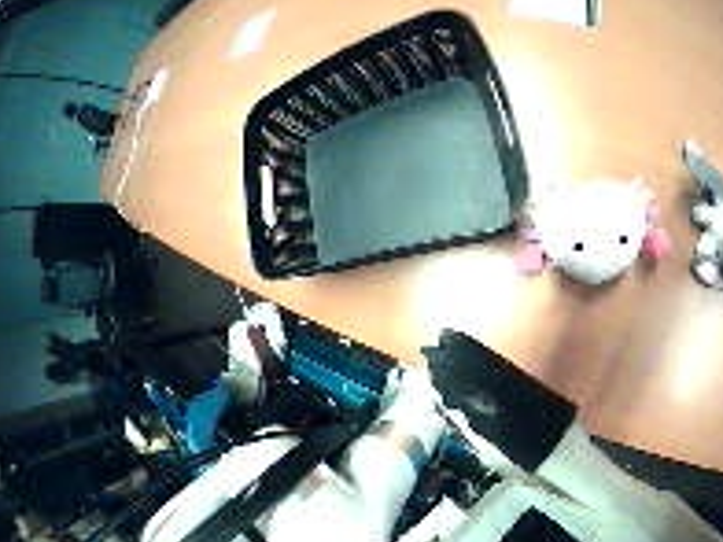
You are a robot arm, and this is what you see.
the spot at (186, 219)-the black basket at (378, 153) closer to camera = The black basket at (378, 153).
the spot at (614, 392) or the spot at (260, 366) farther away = The spot at (260, 366).
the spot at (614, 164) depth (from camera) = 27 cm.
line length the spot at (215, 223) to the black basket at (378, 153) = 47 cm.
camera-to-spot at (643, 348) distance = 24 cm.
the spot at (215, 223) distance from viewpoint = 69 cm.
